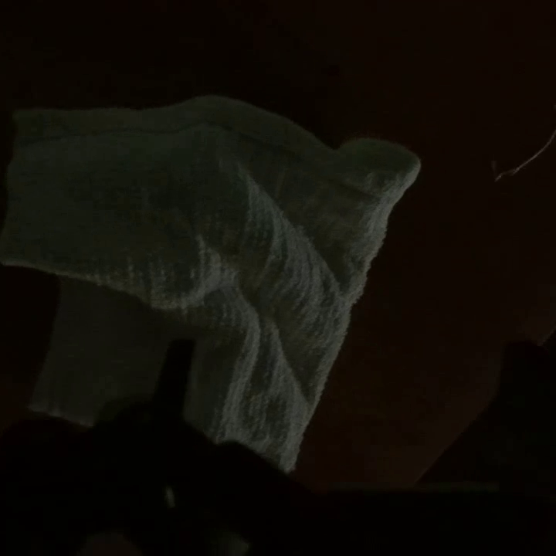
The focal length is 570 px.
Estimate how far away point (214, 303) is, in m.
0.269
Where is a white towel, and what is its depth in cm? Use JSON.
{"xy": [201, 218], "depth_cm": 25.6}
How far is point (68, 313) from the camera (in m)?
0.297
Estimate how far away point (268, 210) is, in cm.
26.5
